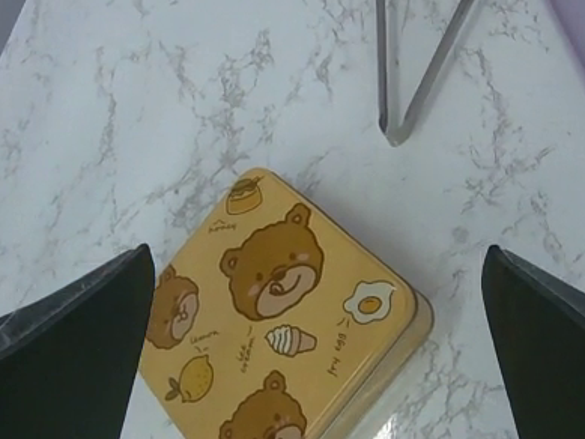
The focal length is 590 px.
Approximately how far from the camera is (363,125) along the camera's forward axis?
50.9 cm

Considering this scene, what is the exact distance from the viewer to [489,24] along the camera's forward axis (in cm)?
48.5

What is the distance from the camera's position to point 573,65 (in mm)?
440

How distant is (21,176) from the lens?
698 millimetres

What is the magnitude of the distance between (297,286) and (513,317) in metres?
0.296

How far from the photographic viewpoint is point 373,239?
1.538 ft

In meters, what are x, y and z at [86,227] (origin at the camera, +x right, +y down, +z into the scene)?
(-0.213, 0.008, 0.621)

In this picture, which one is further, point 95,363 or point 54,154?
point 54,154

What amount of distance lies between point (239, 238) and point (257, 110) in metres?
0.167

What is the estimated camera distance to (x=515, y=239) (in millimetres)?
419

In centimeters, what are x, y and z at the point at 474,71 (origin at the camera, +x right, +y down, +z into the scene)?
(15.2, -12.4, 47.7)

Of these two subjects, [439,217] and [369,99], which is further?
[369,99]

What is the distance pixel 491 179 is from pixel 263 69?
0.259 metres

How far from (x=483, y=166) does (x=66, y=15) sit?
0.599 metres

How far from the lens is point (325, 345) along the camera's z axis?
0.392 m

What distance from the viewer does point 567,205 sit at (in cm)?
40.9

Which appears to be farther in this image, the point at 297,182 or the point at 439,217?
the point at 297,182

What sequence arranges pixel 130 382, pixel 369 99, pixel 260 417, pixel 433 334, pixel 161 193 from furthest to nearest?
pixel 161 193
pixel 369 99
pixel 433 334
pixel 260 417
pixel 130 382

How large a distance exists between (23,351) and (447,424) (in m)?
0.363

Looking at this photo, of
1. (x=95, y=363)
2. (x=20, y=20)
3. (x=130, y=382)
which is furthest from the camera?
(x=20, y=20)

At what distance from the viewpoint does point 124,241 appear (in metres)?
0.590

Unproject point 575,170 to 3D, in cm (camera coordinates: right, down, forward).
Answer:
(20.6, -3.5, 41.4)

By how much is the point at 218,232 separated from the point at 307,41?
225 millimetres
